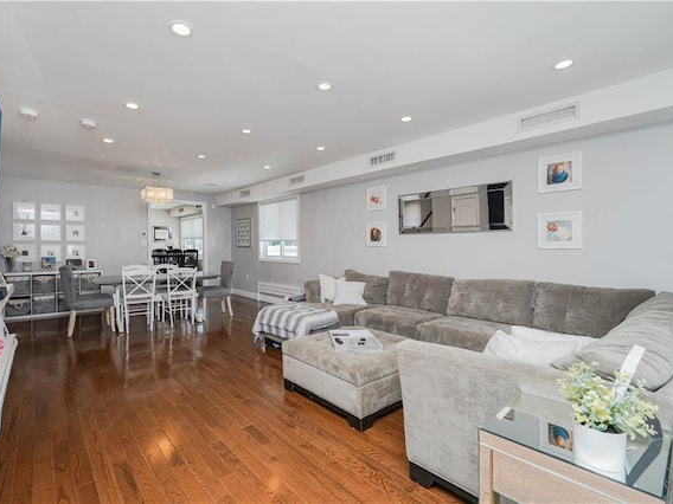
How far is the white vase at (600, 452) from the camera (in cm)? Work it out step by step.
Opposite edges: (575, 423), (624, 481)
Real size ≈ 22.7 cm
Size in pixels = √((624 - 575)² + (481 - 423)²) = 76 px
Focal length ≈ 330 px
Depth = focal length · real size / size in pixels = 330 · 22.7 / 76 = 98.6 cm
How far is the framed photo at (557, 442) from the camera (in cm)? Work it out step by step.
Opposite edges: (543, 420), (571, 459)
Real size ≈ 16.4 cm
Size in pixels = √((571 - 543)² + (459 - 420)²) = 48 px
Depth = focal length · real size / size in pixels = 330 · 16.4 / 48 = 112.7 cm
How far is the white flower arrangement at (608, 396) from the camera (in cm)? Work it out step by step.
Opposite edges: (557, 381), (656, 420)
Real size ≈ 31.4 cm
Size in pixels = √((656 - 557)² + (420 - 381)²) = 106 px
Depth = focal length · real size / size in pixels = 330 · 31.4 / 106 = 97.8 cm
